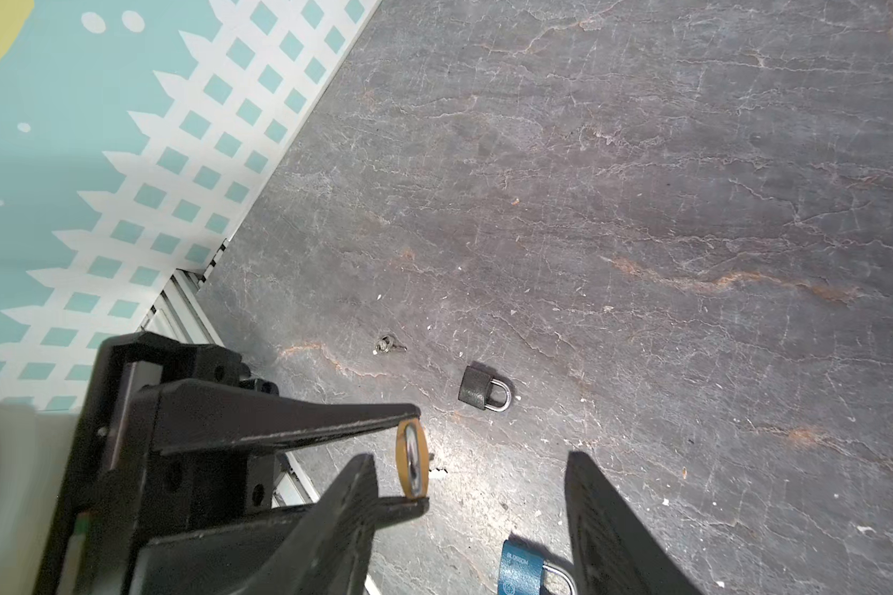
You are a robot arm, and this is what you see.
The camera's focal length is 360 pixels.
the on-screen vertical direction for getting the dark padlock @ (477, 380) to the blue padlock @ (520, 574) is down
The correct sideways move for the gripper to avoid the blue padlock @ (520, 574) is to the left.
